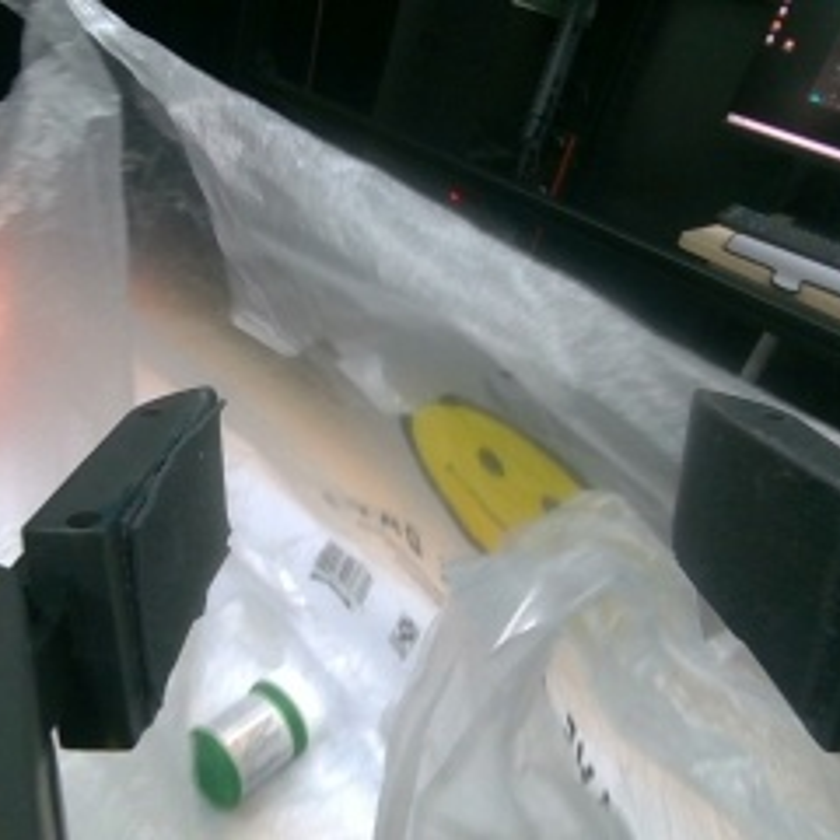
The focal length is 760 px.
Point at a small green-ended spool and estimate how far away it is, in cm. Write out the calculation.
Location: (246, 740)
Edge pixels: (222, 715), (272, 778)
Apparent size = √((272 - 222)² + (778 - 715)²) = 80 px
Real size ≈ 3.7 cm
Depth = focal length · real size / apparent size = 760 · 3.7 / 80 = 35.1 cm
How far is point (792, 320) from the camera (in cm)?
97.3
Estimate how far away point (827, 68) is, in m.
1.316
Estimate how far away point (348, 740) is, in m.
0.372
